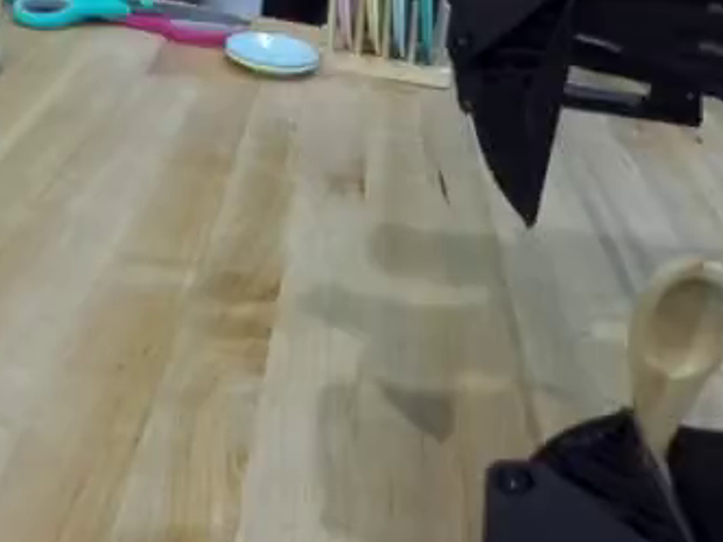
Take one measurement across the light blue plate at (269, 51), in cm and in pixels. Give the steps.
Actual span ≈ 8.0 cm
Opposite edges: (225, 44), (318, 58)
Span in pixels = sqrt((318 - 225)^2 + (58 - 44)^2) = 94 px
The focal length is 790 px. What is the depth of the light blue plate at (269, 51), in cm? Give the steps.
Distance from the camera = focal length * actual span / span in pixels = 790 * 8.0 / 94 = 67.2 cm
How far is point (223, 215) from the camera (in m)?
0.500
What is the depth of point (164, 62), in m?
0.674
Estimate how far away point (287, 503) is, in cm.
32.8
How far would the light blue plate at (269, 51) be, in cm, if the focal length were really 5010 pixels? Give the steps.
Distance from the camera = focal length * actual span / span in pixels = 5010 * 8.0 / 94 = 426.4 cm
